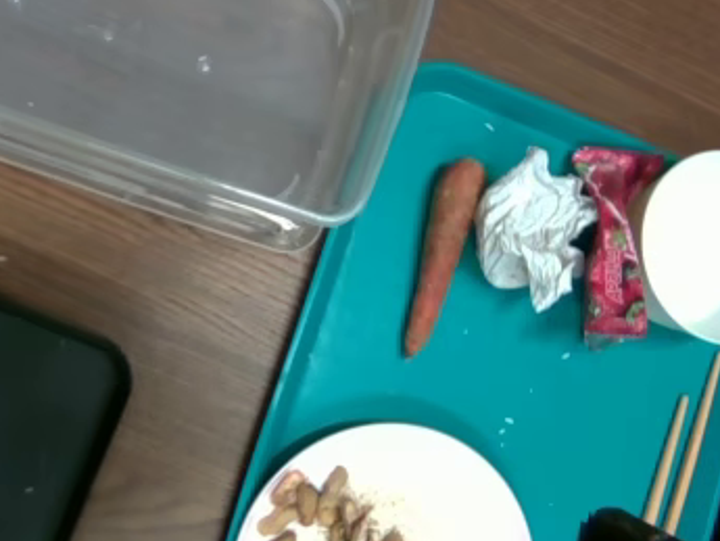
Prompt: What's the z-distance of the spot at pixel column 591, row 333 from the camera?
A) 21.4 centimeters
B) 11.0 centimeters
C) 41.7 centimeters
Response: C

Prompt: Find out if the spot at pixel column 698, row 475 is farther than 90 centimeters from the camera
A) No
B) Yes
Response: A

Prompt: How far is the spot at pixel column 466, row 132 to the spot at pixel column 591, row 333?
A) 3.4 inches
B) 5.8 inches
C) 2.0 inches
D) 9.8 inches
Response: B

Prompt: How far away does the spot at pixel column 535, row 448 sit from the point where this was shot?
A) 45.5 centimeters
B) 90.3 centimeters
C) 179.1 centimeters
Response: A

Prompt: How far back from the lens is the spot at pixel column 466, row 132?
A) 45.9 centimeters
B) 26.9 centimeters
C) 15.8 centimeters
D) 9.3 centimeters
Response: A

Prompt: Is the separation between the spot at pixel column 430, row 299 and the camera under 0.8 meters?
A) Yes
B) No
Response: A

